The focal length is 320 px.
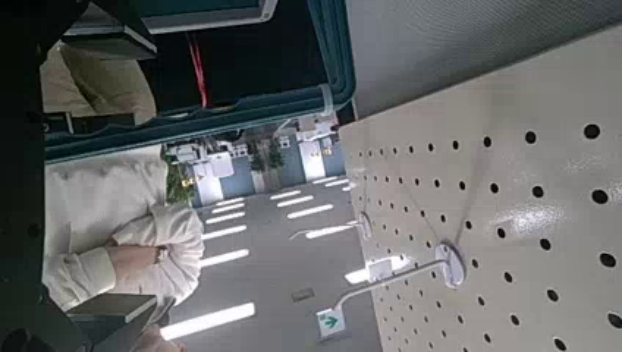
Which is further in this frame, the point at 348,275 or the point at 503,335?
the point at 348,275

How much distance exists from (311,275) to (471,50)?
3500 mm

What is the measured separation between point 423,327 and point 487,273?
145mm

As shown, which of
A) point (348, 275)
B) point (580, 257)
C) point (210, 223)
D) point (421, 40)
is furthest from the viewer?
point (210, 223)

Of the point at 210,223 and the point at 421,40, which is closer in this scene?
the point at 421,40

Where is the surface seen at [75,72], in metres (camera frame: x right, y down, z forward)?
(-0.616, -0.279, 0.819)

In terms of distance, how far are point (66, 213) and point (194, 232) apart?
33.4 centimetres

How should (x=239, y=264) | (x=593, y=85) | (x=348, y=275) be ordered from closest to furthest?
(x=593, y=85) → (x=348, y=275) → (x=239, y=264)

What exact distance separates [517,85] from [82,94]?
978mm

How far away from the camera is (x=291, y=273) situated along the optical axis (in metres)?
3.620

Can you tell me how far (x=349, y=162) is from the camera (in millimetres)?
433

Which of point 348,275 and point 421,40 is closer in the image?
point 421,40

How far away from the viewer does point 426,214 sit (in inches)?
10.83

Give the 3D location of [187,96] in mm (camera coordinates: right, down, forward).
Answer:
(-563, -376, 1420)

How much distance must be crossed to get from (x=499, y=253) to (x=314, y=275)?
11.373 feet

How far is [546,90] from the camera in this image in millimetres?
149

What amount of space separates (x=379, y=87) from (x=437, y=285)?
0.220 m

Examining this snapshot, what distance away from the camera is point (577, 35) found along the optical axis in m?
0.155

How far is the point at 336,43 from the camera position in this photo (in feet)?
0.533

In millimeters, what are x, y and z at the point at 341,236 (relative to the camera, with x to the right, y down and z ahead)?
(367, 750, 4182)

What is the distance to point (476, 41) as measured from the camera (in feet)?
0.709

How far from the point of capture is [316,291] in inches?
129.01

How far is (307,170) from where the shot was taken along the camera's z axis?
6630 millimetres
